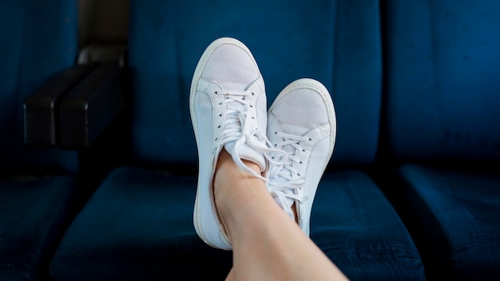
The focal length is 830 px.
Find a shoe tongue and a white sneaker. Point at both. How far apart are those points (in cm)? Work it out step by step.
Shoe tongue: at (246, 153), depth ≈ 100.2 cm
White sneaker: at (226, 124), depth ≈ 107.6 cm
Difference in the image plane ≈ 4.6 cm
Depth difference = 107.6 − 100.2 = 7.4 cm
Straight-line distance = √(difference in the image plane² + depth difference²) = √(4.6² + 7.4²) = 8.7 cm
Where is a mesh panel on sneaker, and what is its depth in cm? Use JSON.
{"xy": [301, 112], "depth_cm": 113.9}
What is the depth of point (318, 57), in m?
1.230
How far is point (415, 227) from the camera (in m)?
1.116
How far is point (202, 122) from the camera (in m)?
1.120
